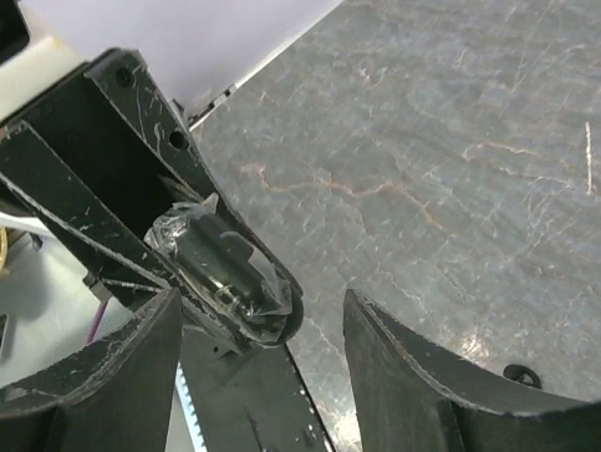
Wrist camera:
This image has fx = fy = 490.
Distance of pixel (181, 148) from the lens? Answer: 20.2 centimetres
Pixel (538, 321) or pixel (256, 308): which one is nearer the camera? Answer: pixel (256, 308)
Compute the depth of pixel (207, 348) in camera coordinates. Answer: 50.4 centimetres
In terms of depth, which comes first from the camera: pixel (365, 193) or pixel (136, 326)? Answer: pixel (136, 326)
